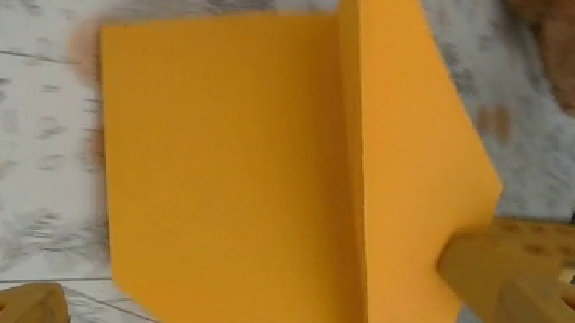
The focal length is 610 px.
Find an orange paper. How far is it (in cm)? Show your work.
Position in the image: (299, 165)
Edges: (118, 283), (489, 162)
Apparent span = sqrt((489 - 118)**2 + (283 - 162)**2) = 390 px
Physical span ~ 14.5 cm
Depth = focal length * physical span / apparent span = 610 * 14.5 / 390 = 22.7 cm
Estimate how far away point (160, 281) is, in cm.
23.0
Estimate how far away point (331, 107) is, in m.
0.210
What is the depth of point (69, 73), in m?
0.235
